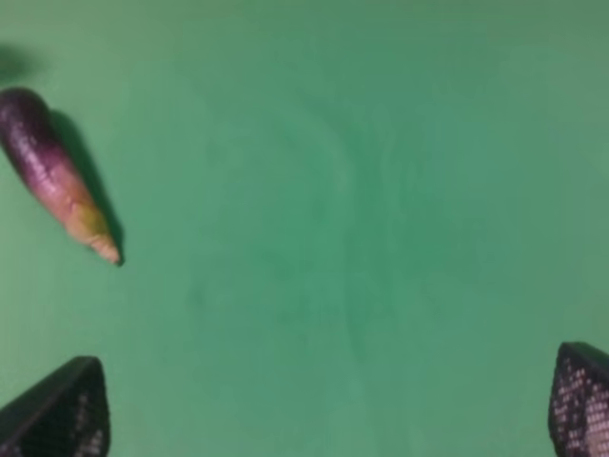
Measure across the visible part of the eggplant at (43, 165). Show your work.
Physical span ≈ 13.0 cm
Endpoints: (4, 89), (85, 245)
Apparent span = √((85 - 4)² + (245 - 89)²) = 176 px
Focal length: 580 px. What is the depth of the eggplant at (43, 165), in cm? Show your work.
Depth = focal length × physical span / apparent span = 580 × 13.0 / 176 = 42.8 cm
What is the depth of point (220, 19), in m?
0.537
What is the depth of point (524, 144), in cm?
44.8
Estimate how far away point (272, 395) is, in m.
0.357
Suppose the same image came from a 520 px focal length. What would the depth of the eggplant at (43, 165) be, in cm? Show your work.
Depth = focal length × physical span / apparent span = 520 × 13.0 / 176 = 38.4 cm
